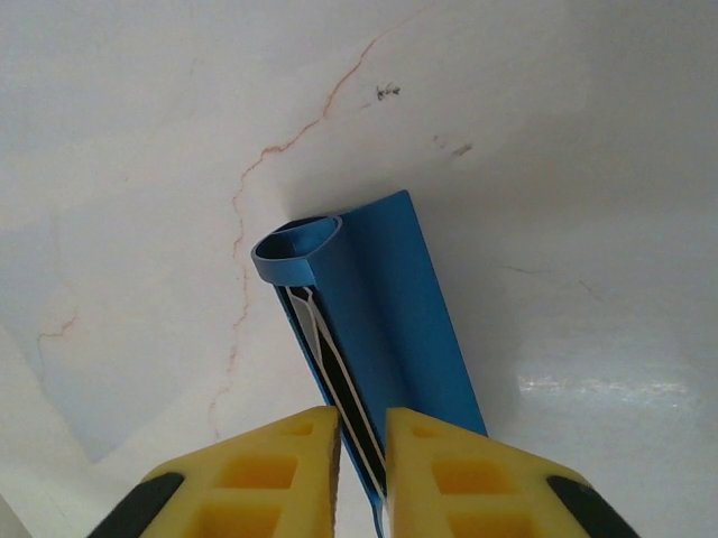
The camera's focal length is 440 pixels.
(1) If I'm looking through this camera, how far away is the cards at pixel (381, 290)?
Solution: 12.3 centimetres
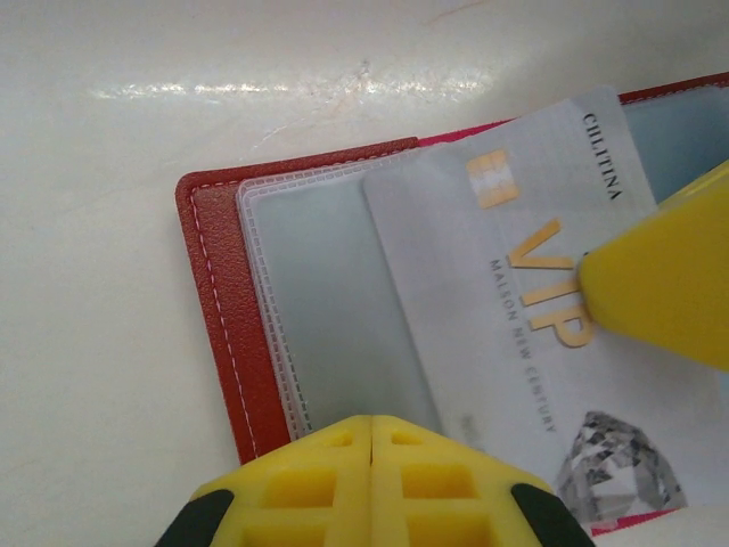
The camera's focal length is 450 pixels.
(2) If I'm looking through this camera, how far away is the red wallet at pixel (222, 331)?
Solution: 9.6 centimetres
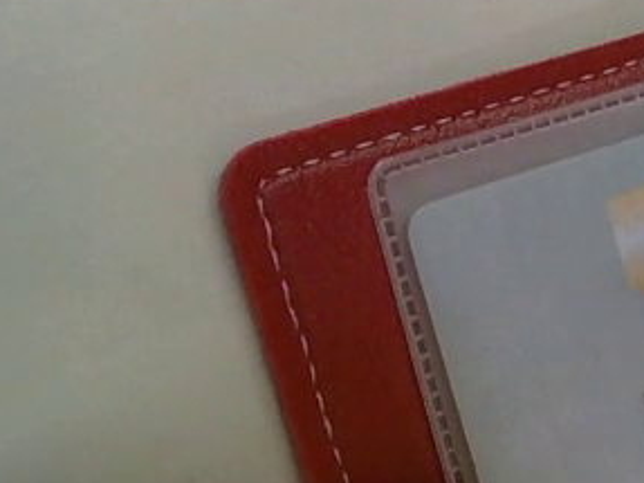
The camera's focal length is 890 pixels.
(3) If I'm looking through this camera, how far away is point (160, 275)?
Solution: 8.4 centimetres
